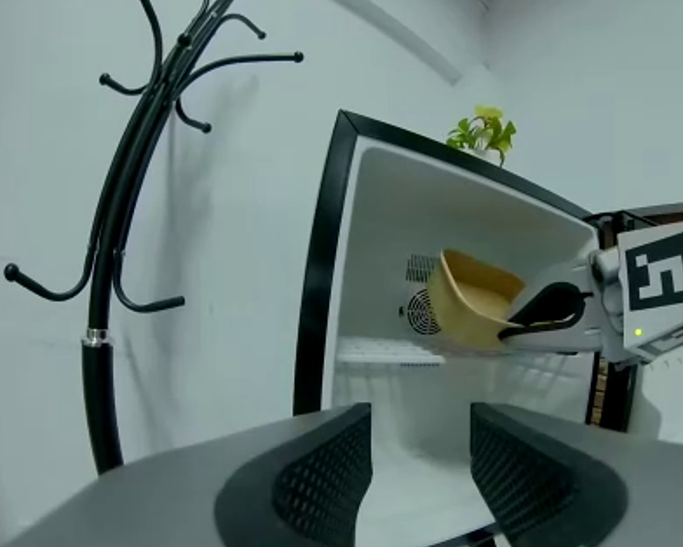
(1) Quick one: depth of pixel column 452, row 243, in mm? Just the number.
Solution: 435
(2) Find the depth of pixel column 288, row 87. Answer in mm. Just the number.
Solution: 697
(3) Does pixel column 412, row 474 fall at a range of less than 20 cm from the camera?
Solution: Nope.
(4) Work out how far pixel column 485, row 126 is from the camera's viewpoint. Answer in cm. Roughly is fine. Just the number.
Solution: 33
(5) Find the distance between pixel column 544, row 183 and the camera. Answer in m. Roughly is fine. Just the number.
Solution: 0.72
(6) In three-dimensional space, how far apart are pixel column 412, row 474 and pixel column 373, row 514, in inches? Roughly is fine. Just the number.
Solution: 4
